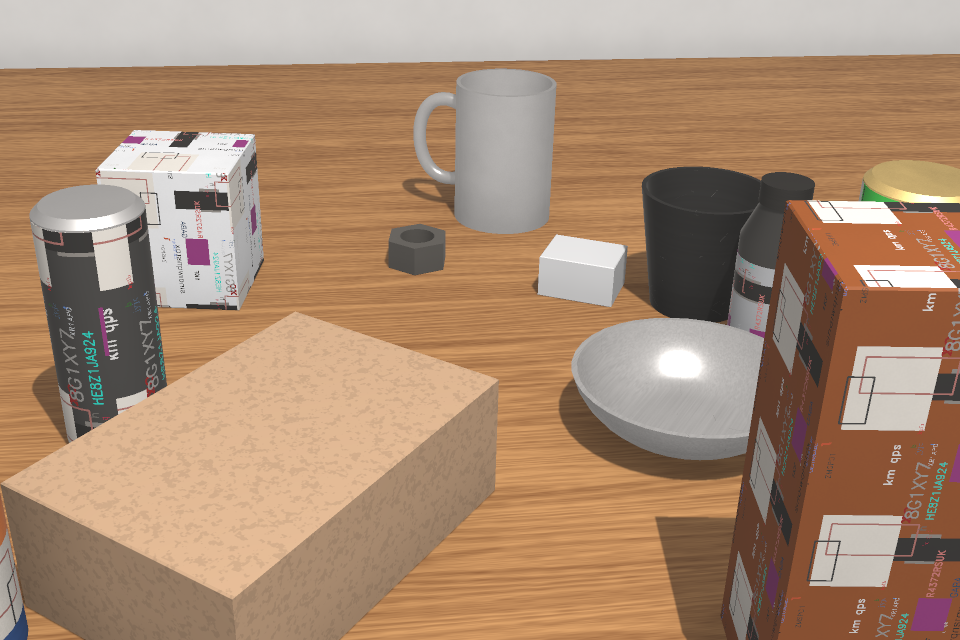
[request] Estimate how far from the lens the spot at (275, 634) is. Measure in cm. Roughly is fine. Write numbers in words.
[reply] Forty-three centimetres.
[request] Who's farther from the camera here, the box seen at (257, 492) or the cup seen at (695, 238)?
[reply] The cup.
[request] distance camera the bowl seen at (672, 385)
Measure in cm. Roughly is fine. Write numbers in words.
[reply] Sixty-six centimetres.
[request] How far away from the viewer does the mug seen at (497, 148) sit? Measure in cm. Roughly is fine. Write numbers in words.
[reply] Eighty-three centimetres.
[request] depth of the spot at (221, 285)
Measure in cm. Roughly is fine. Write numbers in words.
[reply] Seventy-three centimetres.
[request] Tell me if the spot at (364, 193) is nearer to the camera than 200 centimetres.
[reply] Yes.
